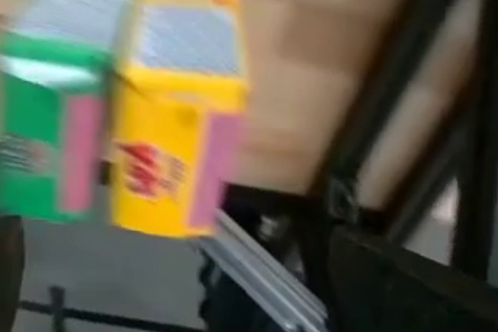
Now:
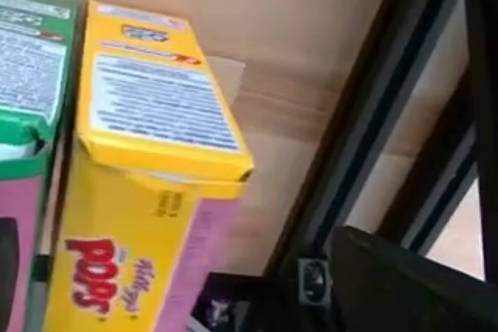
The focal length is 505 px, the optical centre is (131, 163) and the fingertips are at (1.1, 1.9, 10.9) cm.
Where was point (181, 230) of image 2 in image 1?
[198, 137]
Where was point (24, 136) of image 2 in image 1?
[90, 65]
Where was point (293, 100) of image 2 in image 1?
[334, 35]
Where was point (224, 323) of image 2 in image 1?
[273, 239]
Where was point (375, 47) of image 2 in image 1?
out of view
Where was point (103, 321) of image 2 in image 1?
[153, 204]
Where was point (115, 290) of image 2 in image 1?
[159, 181]
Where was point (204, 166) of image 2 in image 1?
[213, 88]
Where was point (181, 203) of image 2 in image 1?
[196, 117]
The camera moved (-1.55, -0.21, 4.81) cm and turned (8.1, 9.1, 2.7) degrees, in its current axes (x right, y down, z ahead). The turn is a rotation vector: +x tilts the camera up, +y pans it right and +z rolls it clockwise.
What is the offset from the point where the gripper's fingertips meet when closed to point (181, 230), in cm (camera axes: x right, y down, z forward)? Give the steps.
In image 1: (198, 137)
Lens distortion: small
Corrected for the turn = (198, 137) rotated by (-8.1, -9.1, -2.7) degrees = (118, 207)
Parallax in x = 118 - 181 = -63 px
Pixels from centre = 118 - 131 = -13 px
Depth = (focal length * move right - pixels from centre * move ahead) / parallax = (505 * (-1.55) - (-13) * 4.81) / (-63) = (-782.75 - (-62.53)) / (-63) = -720.22 / (-63) = 11.4 cm
Right of the camera = (x - centre x) * depth / focal length = (181 - 131) * 11.4 / 505 = 1.1 cm
Down from the camera = (y - centre y) * depth / focal length = (230 - 163) * 11.4 / 505 = 1.5 cm
Offset = (right, down, depth) - fingertips = (1.1, 1.5, 11.4) - (1.1, 1.9, 10.9) = (0.0, -0.4, 0.5) cm
Between the fingers? maybe
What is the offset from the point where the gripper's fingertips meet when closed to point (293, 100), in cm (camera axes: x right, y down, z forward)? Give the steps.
In image 1: (334, 35)
Lens distortion: small
Corrected for the turn = (334, 35) rotated by (-8.1, -9.1, -2.7) degrees = (238, 106)
Parallax in x = 238 - 293 = -55 px
Pixels from centre = 238 - 131 = 107 px
Depth = (focal length * move right - pixels from centre * move ahead) / parallax = (505 * (-1.55) - 107 * 4.81) / (-55) = (-782.75 - 514.67) / (-55) = -1297.42 / (-55) = 23.6 cm
Right of the camera = (x - centre x) * depth / focal length = (293 - 131) * 23.6 / 505 = 7.6 cm
Down from the camera = (y - centre y) * depth / focal length = (100 - 163) * 23.6 / 505 = -2.9 cm
Offset = (right, down, depth) - fingertips = (7.6, -2.9, 23.6) - (1.1, 1.9, 10.9) = (6.5, -4.8, 12.7) cm
Between the fingers? no
